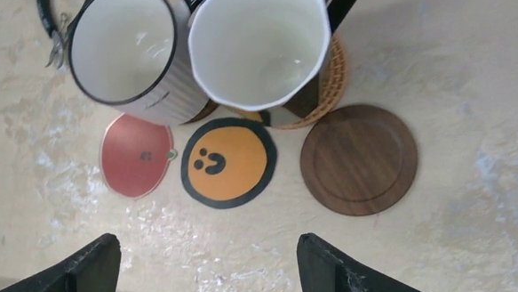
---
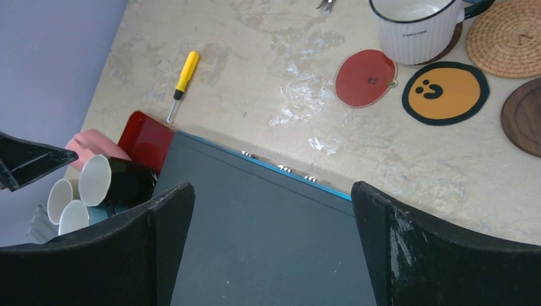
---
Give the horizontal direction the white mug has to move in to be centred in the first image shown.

Right.

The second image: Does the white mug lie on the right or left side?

Right.

